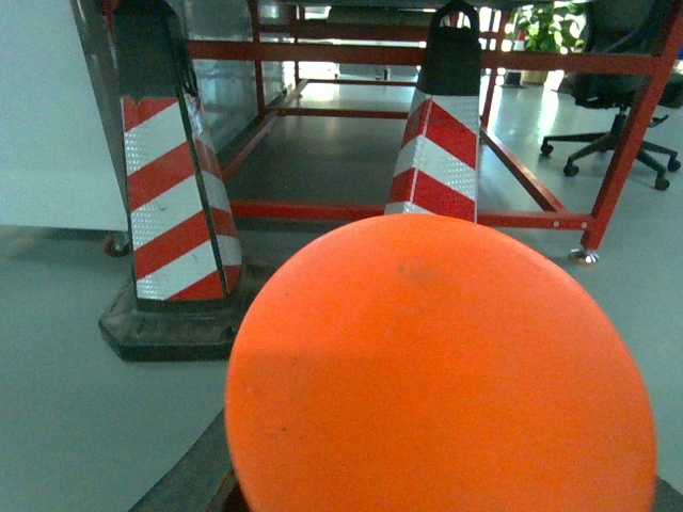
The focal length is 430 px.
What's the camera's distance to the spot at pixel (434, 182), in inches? Depth: 33.6 inches.
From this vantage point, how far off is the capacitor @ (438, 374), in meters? I'd estimate 0.067 meters.
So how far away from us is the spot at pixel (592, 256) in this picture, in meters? It's 1.301 meters away.
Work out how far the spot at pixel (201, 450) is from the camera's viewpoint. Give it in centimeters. The camera is 7.7 centimeters from the spot at pixel (201, 450).
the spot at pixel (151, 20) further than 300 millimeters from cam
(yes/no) Yes.
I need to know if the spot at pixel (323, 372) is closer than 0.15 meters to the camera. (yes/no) Yes.
